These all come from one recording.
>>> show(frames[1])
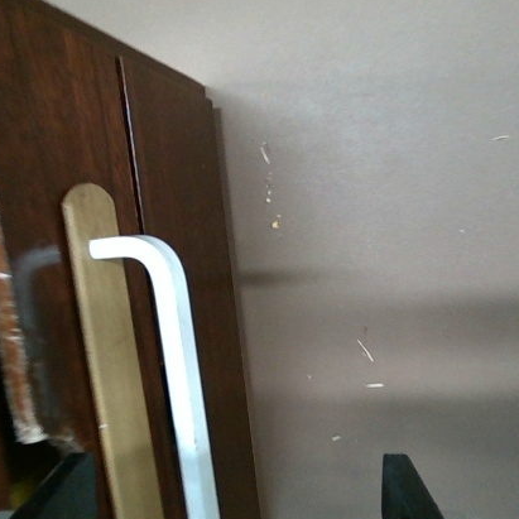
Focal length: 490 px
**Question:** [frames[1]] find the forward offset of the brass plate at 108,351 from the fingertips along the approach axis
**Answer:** Approx. 2.1 cm

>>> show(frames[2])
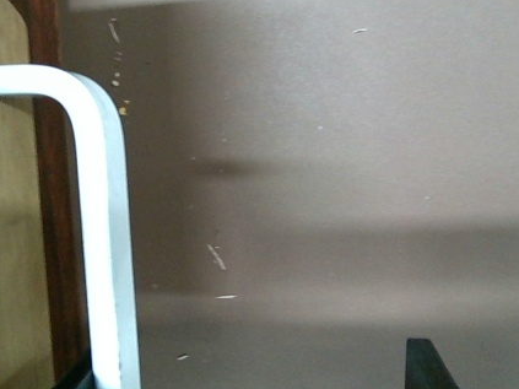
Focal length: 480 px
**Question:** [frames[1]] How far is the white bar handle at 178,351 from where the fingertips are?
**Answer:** Approx. 4.5 cm

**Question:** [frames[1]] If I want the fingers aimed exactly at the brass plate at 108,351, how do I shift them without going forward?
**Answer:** 5.0 cm left / 3.4 cm up

